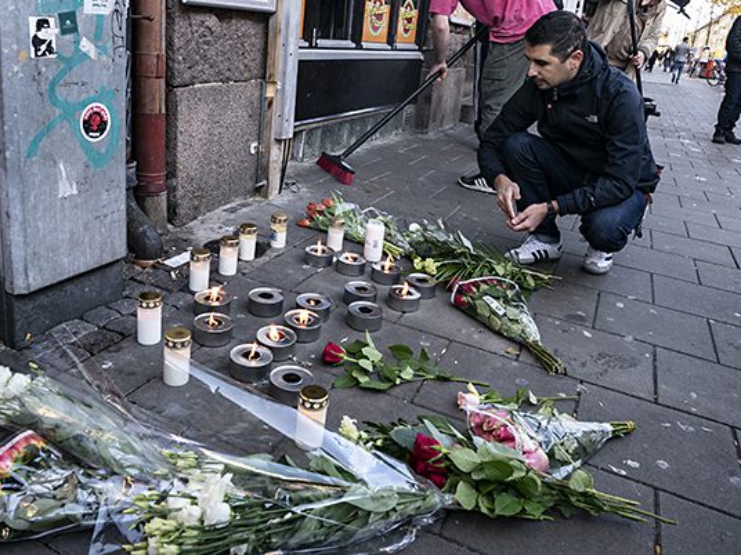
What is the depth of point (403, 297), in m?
3.611
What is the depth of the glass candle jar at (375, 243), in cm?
416.0
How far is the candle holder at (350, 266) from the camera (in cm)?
399.8
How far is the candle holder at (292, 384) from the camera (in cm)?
267.5
